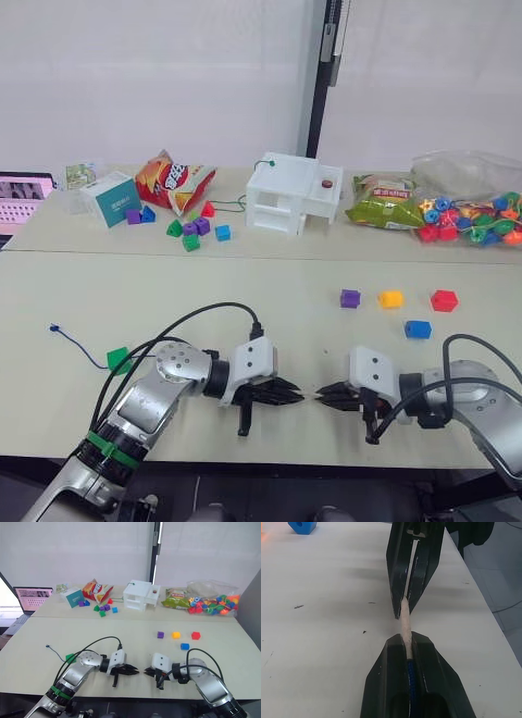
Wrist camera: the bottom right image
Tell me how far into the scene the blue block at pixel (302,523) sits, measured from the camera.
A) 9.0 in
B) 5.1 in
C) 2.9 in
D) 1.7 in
A
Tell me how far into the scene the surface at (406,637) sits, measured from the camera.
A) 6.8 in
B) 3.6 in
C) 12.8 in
B
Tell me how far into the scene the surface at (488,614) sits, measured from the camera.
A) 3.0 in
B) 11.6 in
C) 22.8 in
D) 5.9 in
D
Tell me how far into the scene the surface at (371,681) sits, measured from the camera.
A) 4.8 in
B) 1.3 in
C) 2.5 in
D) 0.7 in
C
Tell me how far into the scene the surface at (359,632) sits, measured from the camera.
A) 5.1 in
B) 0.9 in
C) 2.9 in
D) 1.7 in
A
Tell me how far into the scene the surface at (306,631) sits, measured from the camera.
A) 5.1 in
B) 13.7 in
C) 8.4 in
A
